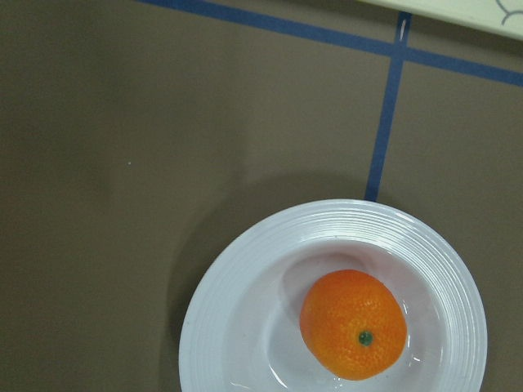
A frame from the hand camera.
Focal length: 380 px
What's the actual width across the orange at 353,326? 66 mm
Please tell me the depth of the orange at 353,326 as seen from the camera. 240 mm
